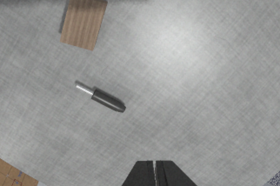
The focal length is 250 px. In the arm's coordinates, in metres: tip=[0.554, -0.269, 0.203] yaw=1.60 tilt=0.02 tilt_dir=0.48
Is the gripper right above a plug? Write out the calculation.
Plug: pixel (103, 99)
Going straight down, the gripper lands at: (134, 45)
Error right in the image ≈ -0.026 m
Error up in the image ≈ -0.047 m
Image right, in the arm's axes = (cos(yaw), sin(yaw)) = (cos(1.60), sin(1.60)) = (-0.029, 1.000)
Image up, in the arm's axes = (-sin(yaw), cos(yaw)) = (-1.000, -0.029)
Move = error right · image right + error up · image up = -0.026 · (-0.029, 1.000) + (-0.047) · (-1.000, -0.029) = (0.048, -0.025) m
Target = tip + move = (0.554, -0.269) + (0.048, -0.025) = (0.602, -0.294) m
Length of the move = √(0.048² + (-0.025)²) = 0.054 m
Lined up (within 0.02 m)? 0.054 ≥ 0.02, so no
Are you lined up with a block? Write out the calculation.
Block: pixel (82, 21)
Going straight down, the gripper lands at: (134, 45)
Error right in the image ≈ -0.040 m
Error up in the image ≈ 0.024 m
Image right, in the arm's axes = (cos(yaw), sin(yaw)) = (cos(1.60), sin(1.60)) = (-0.029, 1.000)
Image up, in the arm's axes = (-sin(yaw), cos(yaw)) = (-1.000, -0.029)
Move = error right · image right + error up · image up = -0.040 · (-0.029, 1.000) + 0.024 · (-1.000, -0.029) = (-0.023, -0.041) m
Target = tip + move = (0.554, -0.269) + (-0.023, -0.041) = (0.531, -0.310) m
Length of the move = √((-0.023)² + (-0.041)²) = 0.047 m
Lined up (within 0.02 m)? 0.047 ≥ 0.02, so no
